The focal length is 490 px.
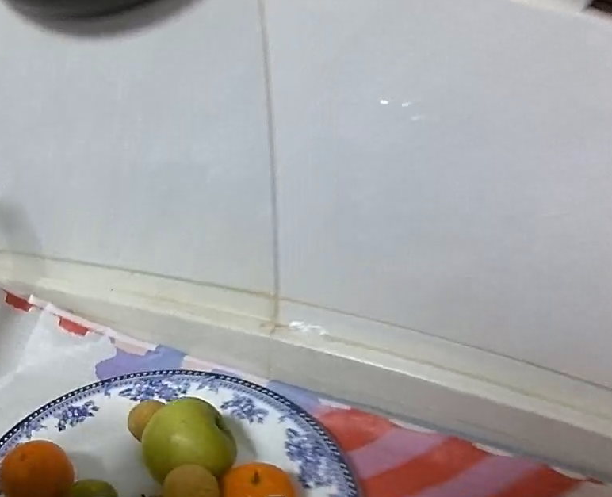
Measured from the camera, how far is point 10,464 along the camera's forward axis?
0.195 metres

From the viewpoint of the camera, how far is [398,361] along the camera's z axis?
27.4 centimetres

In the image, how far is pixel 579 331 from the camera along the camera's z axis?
23.3cm

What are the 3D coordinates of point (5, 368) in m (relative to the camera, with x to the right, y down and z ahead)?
(-0.223, 0.082, 0.308)

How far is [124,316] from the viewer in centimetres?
32.8

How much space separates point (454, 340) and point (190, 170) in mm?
177

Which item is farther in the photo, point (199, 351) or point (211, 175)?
point (199, 351)

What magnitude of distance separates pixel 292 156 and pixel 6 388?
0.856 ft

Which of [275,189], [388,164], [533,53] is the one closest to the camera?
[533,53]

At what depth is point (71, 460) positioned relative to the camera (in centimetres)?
23.6

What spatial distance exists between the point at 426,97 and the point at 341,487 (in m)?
0.194

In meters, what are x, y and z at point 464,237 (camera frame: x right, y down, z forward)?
(0.080, -0.009, 0.239)

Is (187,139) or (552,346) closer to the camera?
(552,346)

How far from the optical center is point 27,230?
34.8 centimetres

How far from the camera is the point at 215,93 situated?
25.1cm

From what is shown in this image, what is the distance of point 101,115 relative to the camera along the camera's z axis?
10.98 inches

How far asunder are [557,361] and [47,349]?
0.344 m

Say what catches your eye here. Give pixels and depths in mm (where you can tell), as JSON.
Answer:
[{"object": "rough tan fruit", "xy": [193, 491], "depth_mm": 188}, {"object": "orange", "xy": [256, 491]}]
